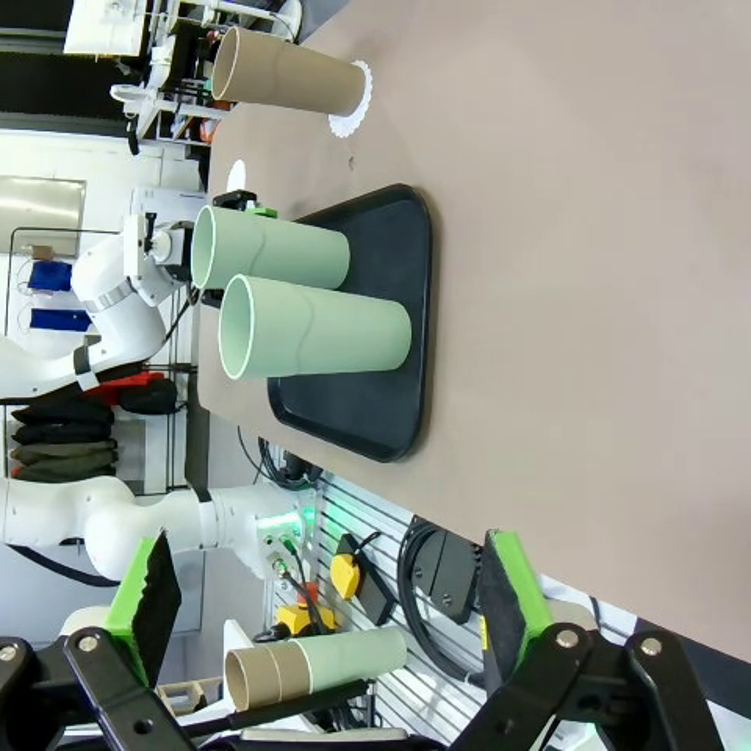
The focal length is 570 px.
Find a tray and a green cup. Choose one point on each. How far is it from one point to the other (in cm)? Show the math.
Tray: at (368, 413), depth ≈ 57.4 cm
Green cup: at (282, 329), depth ≈ 44.2 cm
Difference across the image ≈ 10.7 cm
Depth difference = 57.4 − 44.2 = 13.2 cm
Total distance = √(difference across the image² + depth difference²) = √(10.7² + 13.2²) = 17.0 cm
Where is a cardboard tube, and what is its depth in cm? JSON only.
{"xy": [260, 69], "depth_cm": 51.1}
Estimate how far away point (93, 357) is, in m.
0.788
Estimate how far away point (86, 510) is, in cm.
87.4
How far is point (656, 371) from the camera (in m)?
0.293
